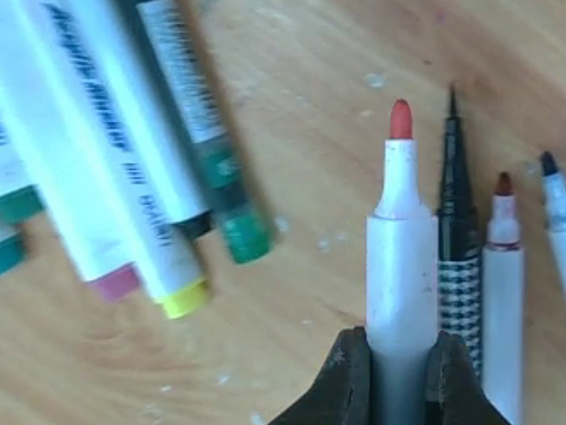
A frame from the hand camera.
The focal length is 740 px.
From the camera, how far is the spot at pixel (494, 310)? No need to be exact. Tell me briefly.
Its depth is about 160mm.
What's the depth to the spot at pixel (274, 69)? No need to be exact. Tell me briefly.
Around 168mm.
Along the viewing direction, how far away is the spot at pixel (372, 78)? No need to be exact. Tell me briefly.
Its depth is about 163mm.
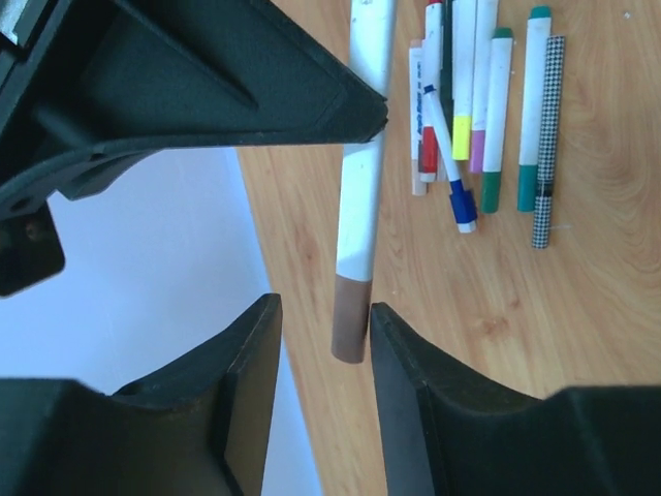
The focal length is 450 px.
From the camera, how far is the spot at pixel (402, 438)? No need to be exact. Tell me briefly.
Its depth is about 86mm.
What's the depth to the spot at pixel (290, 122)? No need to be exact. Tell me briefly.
Around 123mm.
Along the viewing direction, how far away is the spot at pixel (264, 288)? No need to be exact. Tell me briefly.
Its depth is about 742mm.
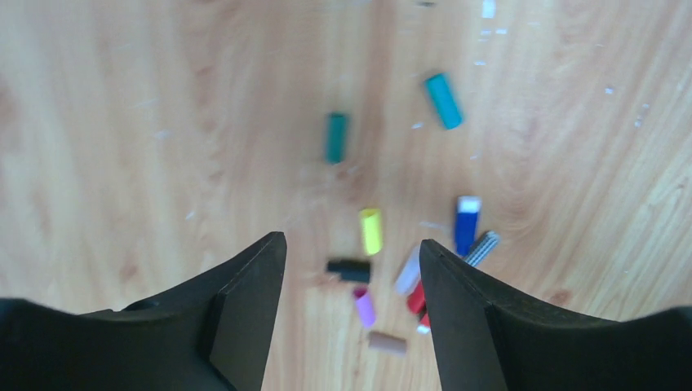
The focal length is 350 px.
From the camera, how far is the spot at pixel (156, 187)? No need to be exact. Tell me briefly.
Its depth is about 265mm.
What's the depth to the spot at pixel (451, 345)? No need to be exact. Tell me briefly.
Around 99mm.
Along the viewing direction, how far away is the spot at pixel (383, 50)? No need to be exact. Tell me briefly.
Its depth is about 197mm.
